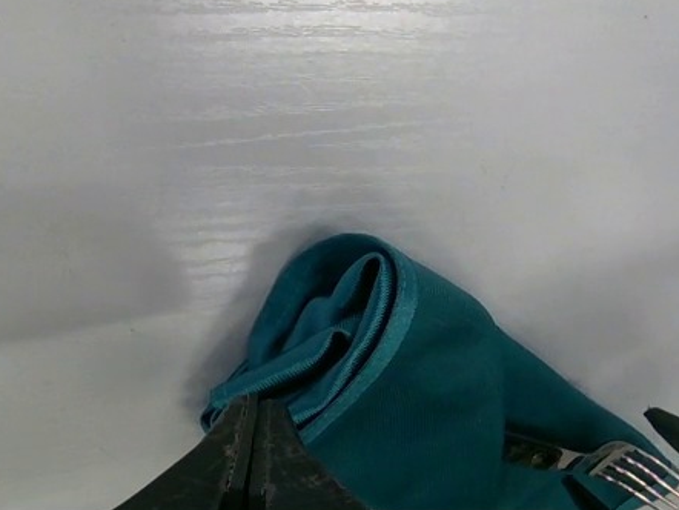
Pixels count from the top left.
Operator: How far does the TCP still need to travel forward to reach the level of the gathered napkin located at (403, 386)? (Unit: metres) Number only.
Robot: 0.035
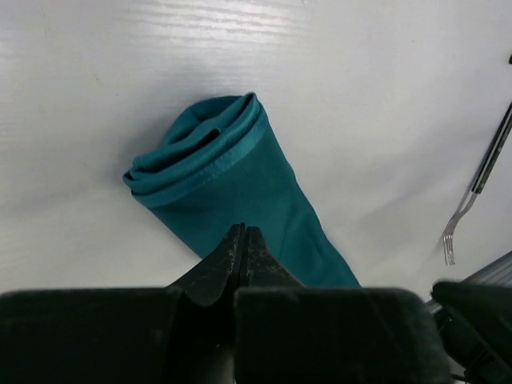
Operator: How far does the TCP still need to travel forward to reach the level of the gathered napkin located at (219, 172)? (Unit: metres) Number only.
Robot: 0.029
